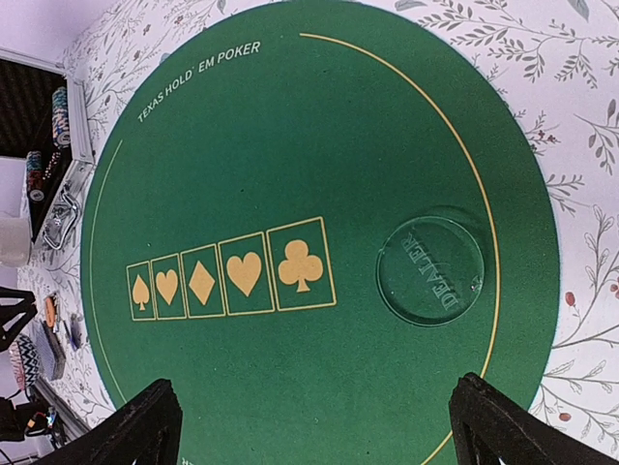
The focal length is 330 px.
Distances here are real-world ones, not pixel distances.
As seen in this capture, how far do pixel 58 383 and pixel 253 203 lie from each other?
52.6 cm

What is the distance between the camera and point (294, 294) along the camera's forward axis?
0.211 m

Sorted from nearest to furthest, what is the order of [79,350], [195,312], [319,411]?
[319,411], [195,312], [79,350]

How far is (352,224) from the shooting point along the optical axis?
19.6 cm

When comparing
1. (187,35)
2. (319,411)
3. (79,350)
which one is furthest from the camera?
(79,350)

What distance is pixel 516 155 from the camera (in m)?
0.154

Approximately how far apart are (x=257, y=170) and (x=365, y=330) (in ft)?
0.428

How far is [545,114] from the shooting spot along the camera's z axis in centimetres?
14.8

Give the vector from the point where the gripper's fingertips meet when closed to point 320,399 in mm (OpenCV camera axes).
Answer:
(5, 58, 105)

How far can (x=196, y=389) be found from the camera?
0.816 ft

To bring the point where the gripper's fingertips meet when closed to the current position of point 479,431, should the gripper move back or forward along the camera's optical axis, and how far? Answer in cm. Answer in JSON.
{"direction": "back", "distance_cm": 1.8}

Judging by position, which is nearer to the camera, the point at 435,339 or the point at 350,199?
the point at 435,339

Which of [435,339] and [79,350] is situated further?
[79,350]

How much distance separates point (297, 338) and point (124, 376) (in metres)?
0.238

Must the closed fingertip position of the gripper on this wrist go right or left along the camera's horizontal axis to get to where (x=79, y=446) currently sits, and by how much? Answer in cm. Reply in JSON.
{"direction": "left", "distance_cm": 5.5}

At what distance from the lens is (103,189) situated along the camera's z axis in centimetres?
33.8

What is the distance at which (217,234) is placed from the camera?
244mm

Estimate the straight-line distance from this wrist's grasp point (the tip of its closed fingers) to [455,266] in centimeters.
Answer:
10.9

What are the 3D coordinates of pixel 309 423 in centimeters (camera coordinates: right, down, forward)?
(-0.1, 13.2, 20.0)

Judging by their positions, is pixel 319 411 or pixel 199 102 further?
pixel 199 102

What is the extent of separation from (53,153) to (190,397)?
43.3 cm

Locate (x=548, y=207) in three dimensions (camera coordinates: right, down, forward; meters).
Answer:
(0.128, -0.012, 0.145)

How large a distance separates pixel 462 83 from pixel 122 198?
0.331m

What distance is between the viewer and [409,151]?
0.183 meters

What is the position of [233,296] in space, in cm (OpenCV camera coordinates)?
(-5.7, 4.8, 23.4)

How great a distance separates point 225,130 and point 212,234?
8.3 centimetres

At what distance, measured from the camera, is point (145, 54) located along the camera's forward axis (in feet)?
1.078
